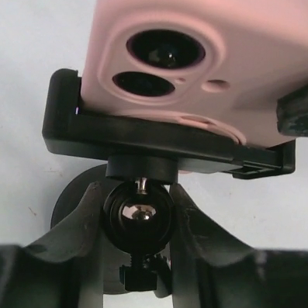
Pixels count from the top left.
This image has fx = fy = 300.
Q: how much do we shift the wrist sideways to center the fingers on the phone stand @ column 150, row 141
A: right 0.4 cm
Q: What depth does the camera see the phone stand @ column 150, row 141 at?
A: 9.6 cm
